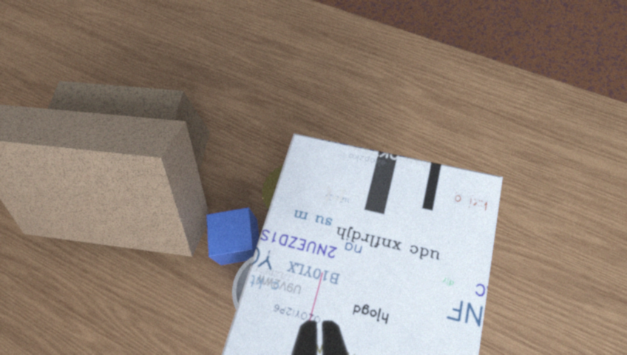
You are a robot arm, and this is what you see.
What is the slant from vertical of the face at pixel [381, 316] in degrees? Approximately 90°
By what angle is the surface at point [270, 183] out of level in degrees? Approximately 0°
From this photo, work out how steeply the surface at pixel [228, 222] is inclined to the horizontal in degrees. Approximately 0°
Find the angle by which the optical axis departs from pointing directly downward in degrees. Approximately 23°
